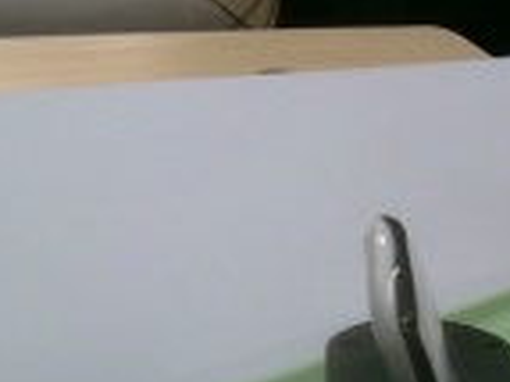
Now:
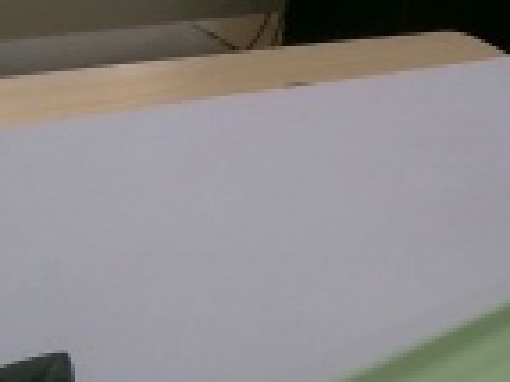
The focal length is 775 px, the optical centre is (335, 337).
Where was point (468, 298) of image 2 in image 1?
hidden
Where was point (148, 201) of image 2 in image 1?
[106, 182]
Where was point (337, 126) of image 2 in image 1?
[305, 119]
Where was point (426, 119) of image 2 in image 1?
[395, 119]
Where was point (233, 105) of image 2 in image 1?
[204, 89]
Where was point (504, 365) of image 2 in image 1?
hidden
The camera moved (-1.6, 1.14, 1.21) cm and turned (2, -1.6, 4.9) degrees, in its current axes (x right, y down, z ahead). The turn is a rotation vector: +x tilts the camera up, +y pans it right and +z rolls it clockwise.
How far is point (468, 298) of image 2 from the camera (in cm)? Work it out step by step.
In image 1: hidden, so can't triangulate
Depth by eye ≈ 34.6 cm
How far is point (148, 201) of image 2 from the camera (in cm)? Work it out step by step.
In image 1: (106, 182)
Lens distortion: small
Without the rotation = (106, 182) rotated by (-2, 1.6, -4.9) degrees = (120, 230)
Shift in y = 230 - 201 = 29 px
Pixels from centre = 230 - 337 = -107 px
Depth = (focal length · move down - pixels from centre · move ahead) / shift = (775 · 1.14 - (-107) · 1.21) / 29 = (883.5 - (-129.47)) / 29 = 1012.97 / 29 = 34.9 cm
